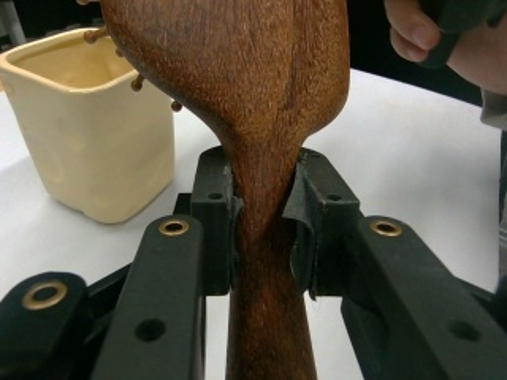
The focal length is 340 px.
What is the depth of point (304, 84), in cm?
9.6
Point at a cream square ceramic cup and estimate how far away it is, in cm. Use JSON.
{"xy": [94, 125], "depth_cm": 18.8}
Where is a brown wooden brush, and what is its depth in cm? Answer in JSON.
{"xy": [244, 57], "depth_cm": 9.3}
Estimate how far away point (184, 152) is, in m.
0.33
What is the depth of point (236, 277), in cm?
9.3
